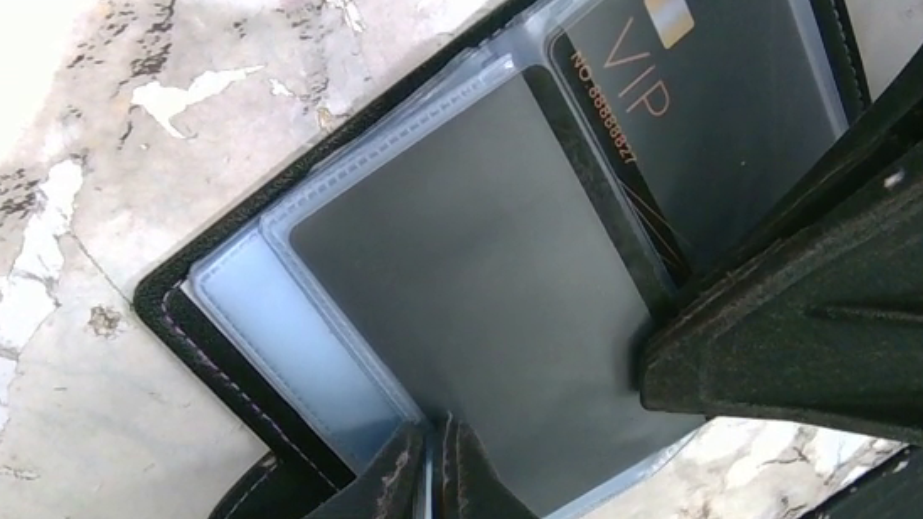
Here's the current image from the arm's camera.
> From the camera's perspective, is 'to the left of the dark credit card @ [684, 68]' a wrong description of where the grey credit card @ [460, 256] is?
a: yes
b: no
b
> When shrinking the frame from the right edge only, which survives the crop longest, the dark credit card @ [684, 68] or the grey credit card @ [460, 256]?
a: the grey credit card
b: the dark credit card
a
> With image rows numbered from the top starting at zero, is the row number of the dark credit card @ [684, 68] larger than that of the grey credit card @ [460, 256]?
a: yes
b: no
b
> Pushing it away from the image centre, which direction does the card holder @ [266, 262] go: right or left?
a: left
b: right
a
